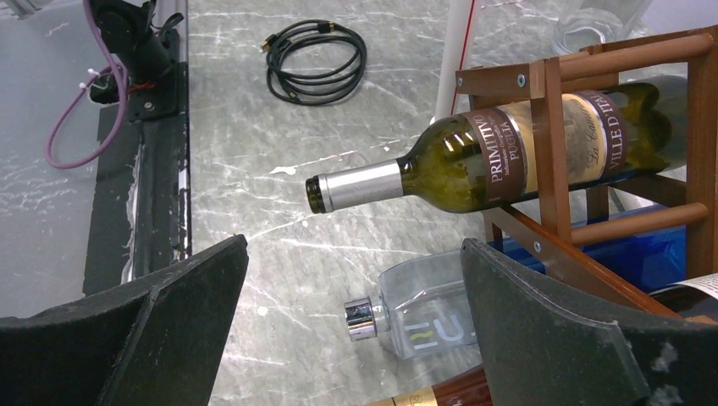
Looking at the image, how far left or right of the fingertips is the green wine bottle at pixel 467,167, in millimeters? right by 74 millimeters
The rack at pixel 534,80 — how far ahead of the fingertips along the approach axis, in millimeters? ~103 millimeters
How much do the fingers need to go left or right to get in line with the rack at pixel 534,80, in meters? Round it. right by 0.10 meters
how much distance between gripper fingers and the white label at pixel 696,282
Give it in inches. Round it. ~8 inches
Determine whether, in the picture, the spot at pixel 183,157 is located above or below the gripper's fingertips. above
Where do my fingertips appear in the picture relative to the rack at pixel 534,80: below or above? below
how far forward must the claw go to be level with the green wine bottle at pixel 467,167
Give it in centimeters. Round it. ~10 centimeters
